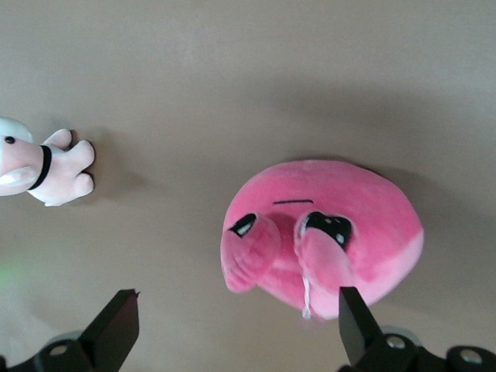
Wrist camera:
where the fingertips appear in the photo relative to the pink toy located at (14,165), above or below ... below
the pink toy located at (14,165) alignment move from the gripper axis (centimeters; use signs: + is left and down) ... +31.8, -3.0
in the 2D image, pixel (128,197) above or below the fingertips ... above
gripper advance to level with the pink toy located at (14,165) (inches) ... 11.8
